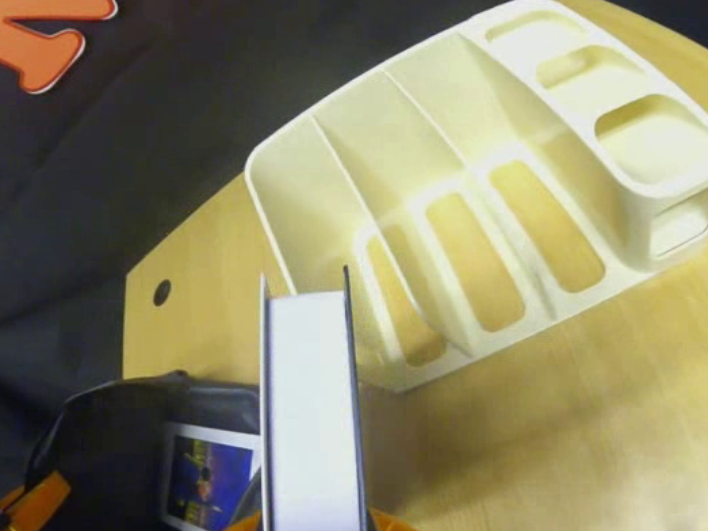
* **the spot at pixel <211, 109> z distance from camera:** 0.607 m
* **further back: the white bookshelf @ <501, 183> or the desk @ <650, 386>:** the white bookshelf
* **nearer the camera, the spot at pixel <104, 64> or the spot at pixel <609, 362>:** the spot at pixel <609, 362>
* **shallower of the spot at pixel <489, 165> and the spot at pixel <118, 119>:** the spot at pixel <489, 165>
